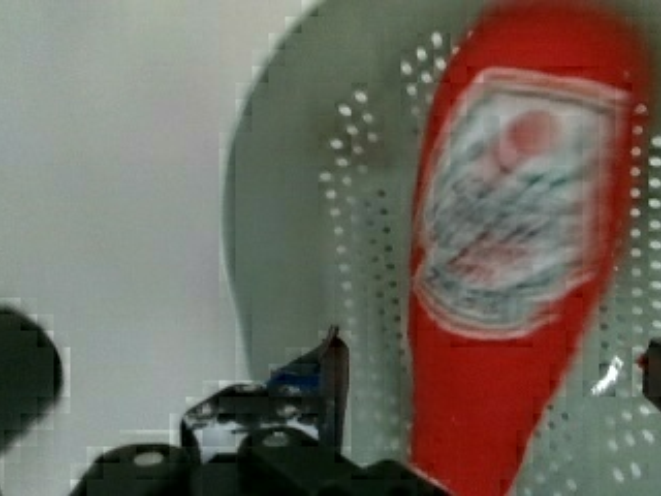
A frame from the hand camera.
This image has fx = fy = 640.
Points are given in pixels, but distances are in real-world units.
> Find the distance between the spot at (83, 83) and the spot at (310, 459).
Roughly 19.6 cm
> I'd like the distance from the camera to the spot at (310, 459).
Roughly 9.8 cm
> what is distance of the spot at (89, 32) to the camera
Roughly 24.4 cm
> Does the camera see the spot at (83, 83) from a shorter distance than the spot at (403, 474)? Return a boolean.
False
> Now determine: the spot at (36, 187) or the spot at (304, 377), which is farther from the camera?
The spot at (36, 187)
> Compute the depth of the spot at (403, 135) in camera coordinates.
Roughly 22.1 cm
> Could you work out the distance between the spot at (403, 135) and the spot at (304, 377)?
Roughly 11.6 cm
